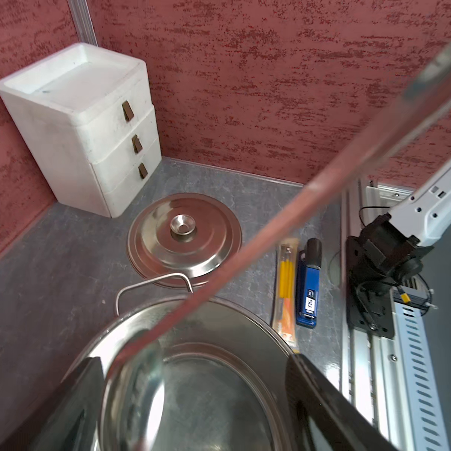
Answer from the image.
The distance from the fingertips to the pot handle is 43 cm.
